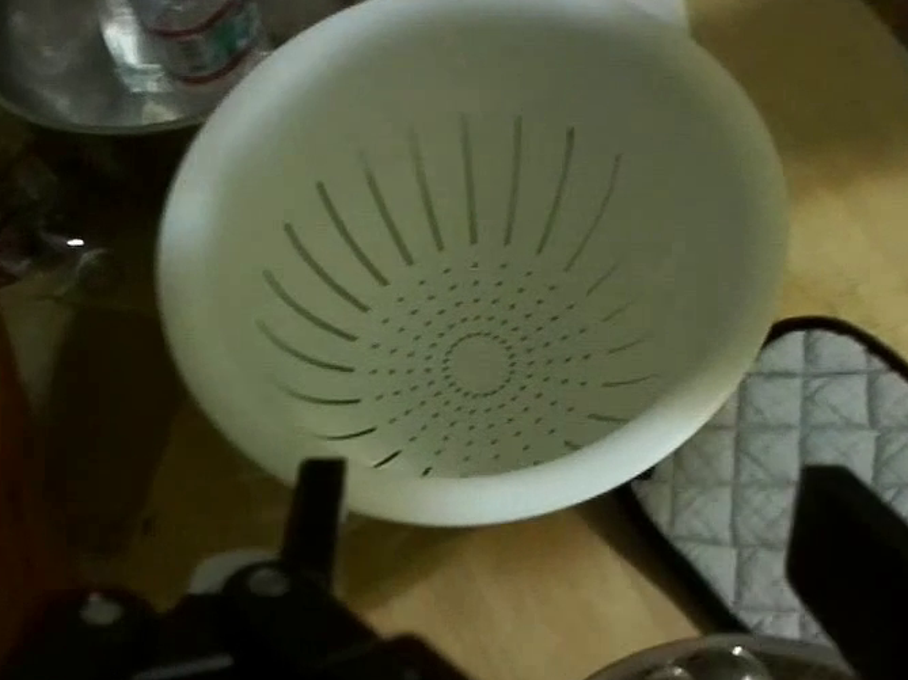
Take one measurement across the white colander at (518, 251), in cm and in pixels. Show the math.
Actual size ≈ 26.2 cm
Edges: (154, 265), (785, 241)
Size in the image = √((785 − 154)² + (265 − 241)²) = 631 px
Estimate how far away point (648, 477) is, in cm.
49.5
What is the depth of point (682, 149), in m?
0.447
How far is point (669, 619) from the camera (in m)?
0.499
